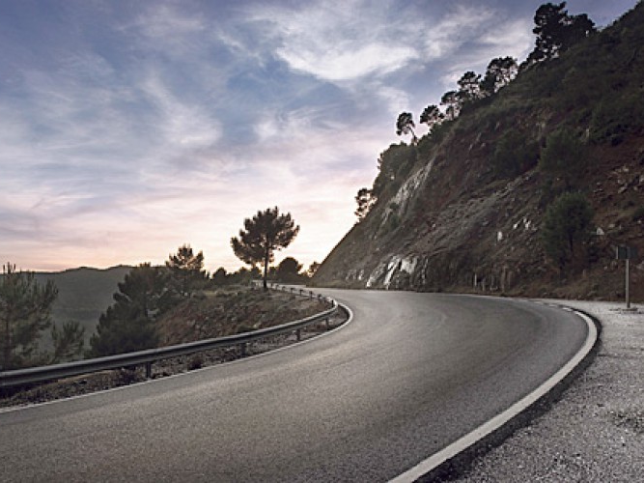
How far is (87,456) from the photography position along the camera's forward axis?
391 cm

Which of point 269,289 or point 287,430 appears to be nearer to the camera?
point 287,430

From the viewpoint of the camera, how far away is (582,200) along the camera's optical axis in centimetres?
2671

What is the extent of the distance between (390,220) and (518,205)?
79.6 feet

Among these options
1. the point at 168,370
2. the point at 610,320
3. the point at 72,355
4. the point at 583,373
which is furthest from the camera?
the point at 72,355

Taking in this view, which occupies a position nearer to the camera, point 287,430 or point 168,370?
point 287,430

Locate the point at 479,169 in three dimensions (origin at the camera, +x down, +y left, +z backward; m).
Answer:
(-7.54, -16.51, -49.88)

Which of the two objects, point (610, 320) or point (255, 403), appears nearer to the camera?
point (255, 403)

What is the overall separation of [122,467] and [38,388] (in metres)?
6.47

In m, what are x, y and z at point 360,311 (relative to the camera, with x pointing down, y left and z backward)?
(2.91, -1.60, -19.64)

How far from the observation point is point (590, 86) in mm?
44413

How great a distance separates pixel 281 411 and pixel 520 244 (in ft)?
103

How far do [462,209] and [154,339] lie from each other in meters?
30.5

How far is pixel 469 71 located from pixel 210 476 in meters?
81.7

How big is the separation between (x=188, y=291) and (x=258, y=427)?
58.7 metres

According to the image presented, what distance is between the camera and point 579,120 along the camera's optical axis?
40911 millimetres

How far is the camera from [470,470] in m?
3.44

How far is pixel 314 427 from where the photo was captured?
4542 millimetres

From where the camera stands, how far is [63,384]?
8611 millimetres

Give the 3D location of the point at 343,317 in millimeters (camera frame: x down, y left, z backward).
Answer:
(3016, -843, -18822)

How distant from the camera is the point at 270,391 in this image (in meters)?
6.20

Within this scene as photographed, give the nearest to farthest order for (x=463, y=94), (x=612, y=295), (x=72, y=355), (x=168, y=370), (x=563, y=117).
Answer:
(x=168, y=370), (x=612, y=295), (x=72, y=355), (x=563, y=117), (x=463, y=94)

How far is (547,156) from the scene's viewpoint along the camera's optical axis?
106 ft
